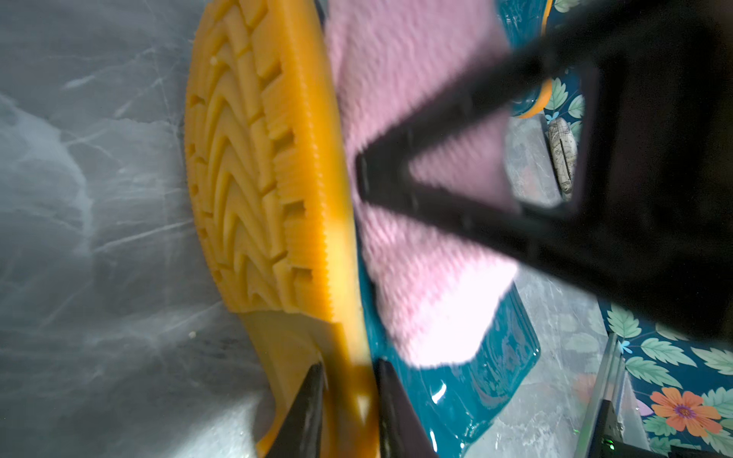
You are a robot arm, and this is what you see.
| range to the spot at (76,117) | 94 mm. |
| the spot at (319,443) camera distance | 72 mm. |
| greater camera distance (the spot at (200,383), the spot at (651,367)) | The spot at (651,367). |
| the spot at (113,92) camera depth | 102 mm. |
